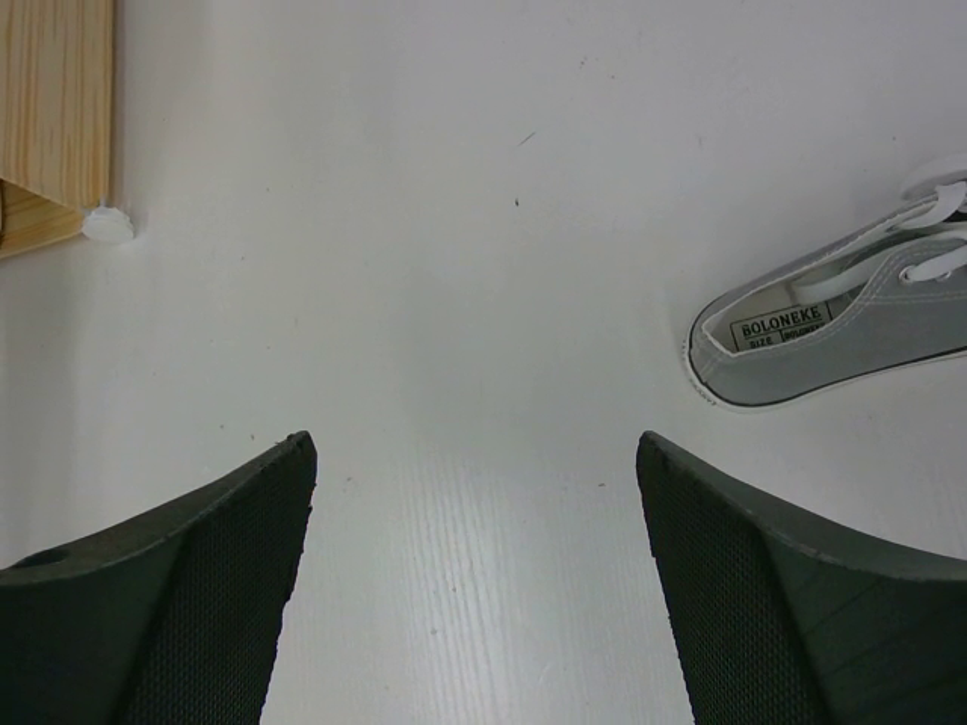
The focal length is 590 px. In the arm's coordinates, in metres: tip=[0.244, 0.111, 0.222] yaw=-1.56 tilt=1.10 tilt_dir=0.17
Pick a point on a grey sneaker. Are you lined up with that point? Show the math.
Grey sneaker: pixel (874, 302)
Spot straight below the gripper: (586, 471)
Offset right in the image ≈ 0.141 m
Offset up in the image ≈ 0.069 m
Image right, in the arm's axes = (cos(yaw), sin(yaw)) = (cos(-1.56), sin(-1.56)) = (0.011, -1.000)
Image up, in the arm's axes = (-sin(yaw), cos(yaw)) = (1.000, 0.011)
Move = offset right × image right + offset up × image up = 0.141 × (0.011, -1.000) + 0.069 × (1.000, 0.011) = (0.071, -0.140) m
Goal = tip + move = (0.244, 0.111) + (0.071, -0.140) = (0.315, -0.029) m
Distance to move = √(0.071² + (-0.140)²) = 0.157 m
Lined up (within 0.02 m)? 0.157 ≥ 0.02, so no
